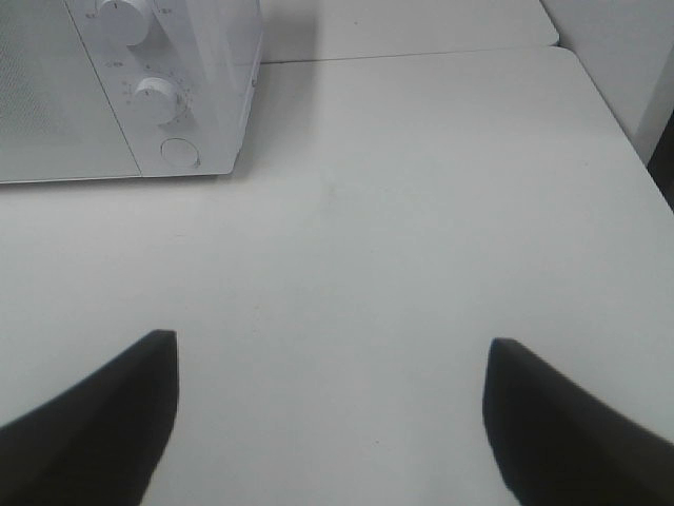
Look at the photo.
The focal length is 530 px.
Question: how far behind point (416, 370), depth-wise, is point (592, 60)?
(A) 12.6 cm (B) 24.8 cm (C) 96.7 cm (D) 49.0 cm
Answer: B

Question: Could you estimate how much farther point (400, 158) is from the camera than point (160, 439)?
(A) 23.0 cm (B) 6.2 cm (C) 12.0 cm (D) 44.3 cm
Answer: D

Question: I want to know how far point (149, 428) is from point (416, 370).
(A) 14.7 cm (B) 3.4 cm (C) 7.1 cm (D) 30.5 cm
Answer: D

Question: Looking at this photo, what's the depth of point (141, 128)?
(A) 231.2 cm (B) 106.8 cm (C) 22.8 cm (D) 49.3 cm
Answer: D

